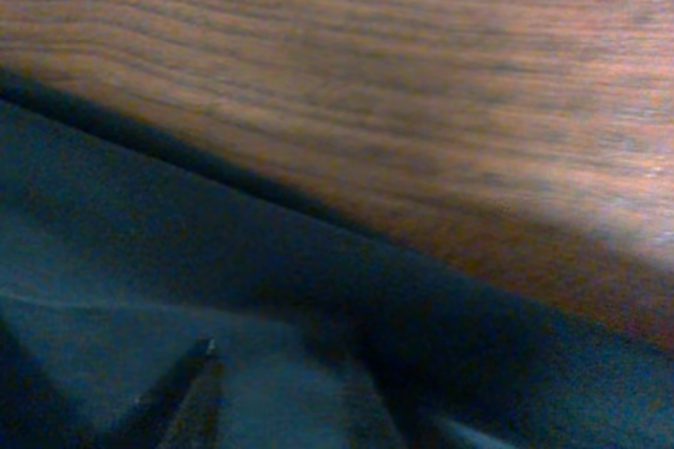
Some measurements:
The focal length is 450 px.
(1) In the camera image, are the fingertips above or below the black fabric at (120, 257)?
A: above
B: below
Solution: B
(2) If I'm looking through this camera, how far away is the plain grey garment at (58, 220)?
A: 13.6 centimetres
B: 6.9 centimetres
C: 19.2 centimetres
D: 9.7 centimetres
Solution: A
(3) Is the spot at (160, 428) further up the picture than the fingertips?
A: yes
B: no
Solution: B
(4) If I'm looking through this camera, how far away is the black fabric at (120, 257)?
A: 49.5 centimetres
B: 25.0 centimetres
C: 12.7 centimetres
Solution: C
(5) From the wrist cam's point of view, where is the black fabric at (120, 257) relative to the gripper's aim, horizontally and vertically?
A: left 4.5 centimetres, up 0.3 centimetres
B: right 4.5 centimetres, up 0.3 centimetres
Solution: A
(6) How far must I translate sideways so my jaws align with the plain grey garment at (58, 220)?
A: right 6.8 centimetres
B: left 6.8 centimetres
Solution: B
